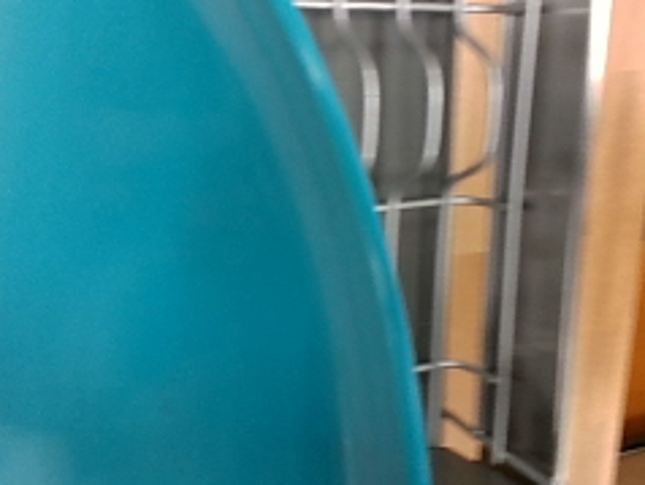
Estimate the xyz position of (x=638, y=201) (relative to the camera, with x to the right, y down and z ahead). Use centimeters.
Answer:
(19.8, -2.6, 51.6)

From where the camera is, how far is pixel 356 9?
37.2cm

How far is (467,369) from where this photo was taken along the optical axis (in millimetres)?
417

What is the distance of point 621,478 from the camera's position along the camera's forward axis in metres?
1.482

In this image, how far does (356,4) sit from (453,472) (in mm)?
229

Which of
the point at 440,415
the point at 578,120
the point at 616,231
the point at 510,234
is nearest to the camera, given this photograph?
the point at 578,120

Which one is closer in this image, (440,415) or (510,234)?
(510,234)

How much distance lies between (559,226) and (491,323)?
0.066 metres

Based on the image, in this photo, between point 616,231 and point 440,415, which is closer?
point 440,415

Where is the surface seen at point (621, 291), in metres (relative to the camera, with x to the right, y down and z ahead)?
(0.192, 0.031, 0.528)

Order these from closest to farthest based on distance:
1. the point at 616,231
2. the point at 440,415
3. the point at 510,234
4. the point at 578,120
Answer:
1. the point at 578,120
2. the point at 510,234
3. the point at 440,415
4. the point at 616,231

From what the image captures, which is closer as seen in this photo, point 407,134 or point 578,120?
point 578,120

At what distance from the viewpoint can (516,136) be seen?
378 millimetres

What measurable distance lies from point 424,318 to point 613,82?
0.192 metres

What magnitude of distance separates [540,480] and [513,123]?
16.3 centimetres

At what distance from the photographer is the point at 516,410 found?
39.9 centimetres

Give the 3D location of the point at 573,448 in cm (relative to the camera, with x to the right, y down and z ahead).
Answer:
(16.3, 13.4, 54.1)

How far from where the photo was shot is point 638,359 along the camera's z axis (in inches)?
63.88

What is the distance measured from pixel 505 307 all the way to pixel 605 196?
0.149 metres

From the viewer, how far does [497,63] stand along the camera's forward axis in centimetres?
38.1

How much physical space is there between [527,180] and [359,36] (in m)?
0.103

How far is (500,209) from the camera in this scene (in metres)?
0.395

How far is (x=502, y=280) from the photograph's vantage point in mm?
398
